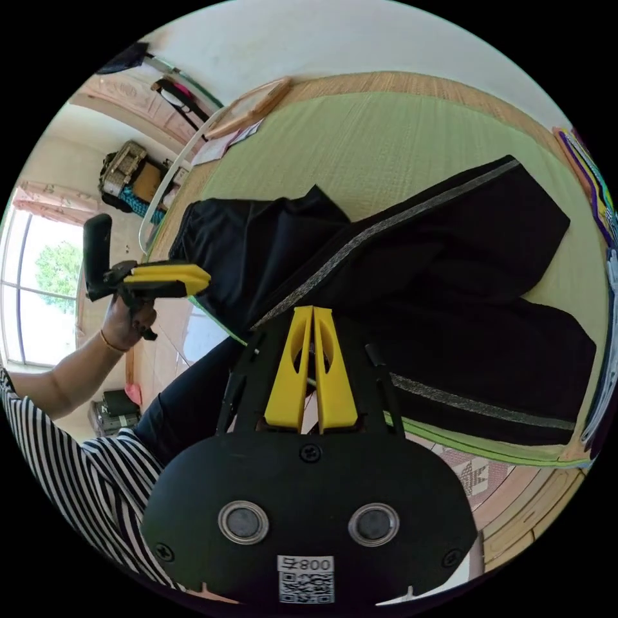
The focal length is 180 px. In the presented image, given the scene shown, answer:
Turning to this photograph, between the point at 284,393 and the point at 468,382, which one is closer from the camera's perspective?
the point at 284,393

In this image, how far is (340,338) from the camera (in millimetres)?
94

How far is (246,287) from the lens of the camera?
215mm

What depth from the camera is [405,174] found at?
0.588 ft

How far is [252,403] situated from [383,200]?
0.25 metres

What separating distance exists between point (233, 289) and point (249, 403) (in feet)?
0.64

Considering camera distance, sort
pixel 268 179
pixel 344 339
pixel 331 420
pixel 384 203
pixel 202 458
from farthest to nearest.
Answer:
pixel 268 179
pixel 384 203
pixel 344 339
pixel 331 420
pixel 202 458

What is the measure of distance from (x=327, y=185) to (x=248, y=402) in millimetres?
282

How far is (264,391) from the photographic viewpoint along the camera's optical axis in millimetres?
68

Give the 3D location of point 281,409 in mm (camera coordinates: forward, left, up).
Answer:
(62, 11, -35)

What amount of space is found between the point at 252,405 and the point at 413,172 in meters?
0.30

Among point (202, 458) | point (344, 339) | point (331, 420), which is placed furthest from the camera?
point (344, 339)

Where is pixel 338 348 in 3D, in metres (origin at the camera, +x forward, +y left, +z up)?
(0.088, -0.014, -0.016)

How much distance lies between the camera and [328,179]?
8.95 inches

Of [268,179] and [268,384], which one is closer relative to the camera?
[268,384]

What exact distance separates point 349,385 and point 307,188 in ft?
0.92

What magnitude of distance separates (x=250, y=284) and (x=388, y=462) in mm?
215

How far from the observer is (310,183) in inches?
9.40

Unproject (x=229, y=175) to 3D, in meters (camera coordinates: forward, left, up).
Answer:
(0.357, 0.210, 0.361)

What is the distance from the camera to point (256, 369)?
0.08 meters

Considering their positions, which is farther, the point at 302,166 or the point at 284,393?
the point at 302,166

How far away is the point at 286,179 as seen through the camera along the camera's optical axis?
26.5 centimetres

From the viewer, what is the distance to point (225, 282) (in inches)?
9.29
